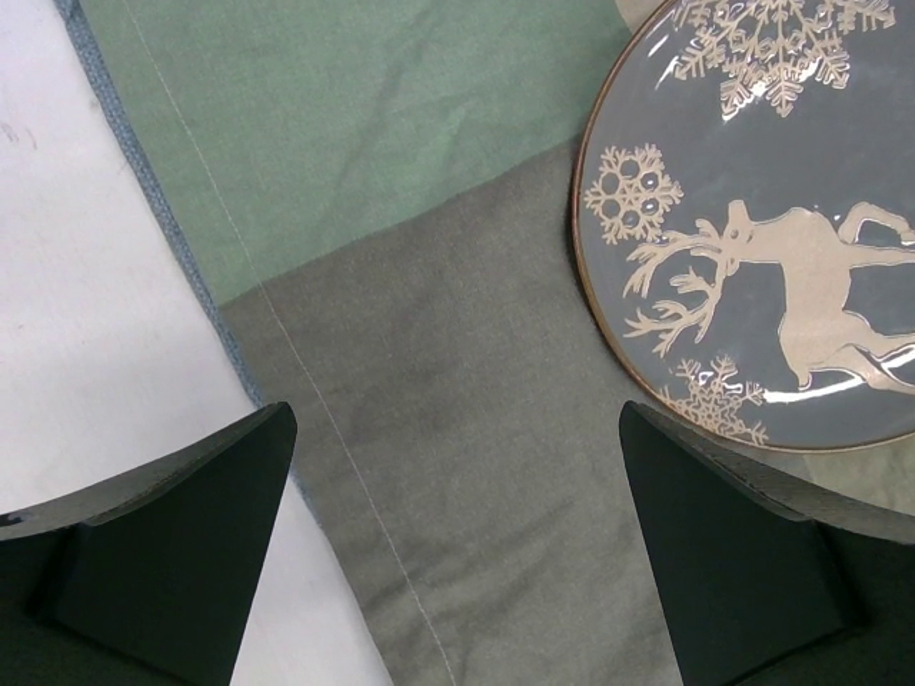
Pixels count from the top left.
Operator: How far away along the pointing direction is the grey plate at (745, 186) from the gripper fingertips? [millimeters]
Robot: 132
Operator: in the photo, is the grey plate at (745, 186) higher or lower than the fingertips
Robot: Higher
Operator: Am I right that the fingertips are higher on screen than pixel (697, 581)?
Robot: Yes
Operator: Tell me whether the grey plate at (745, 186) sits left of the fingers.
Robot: No
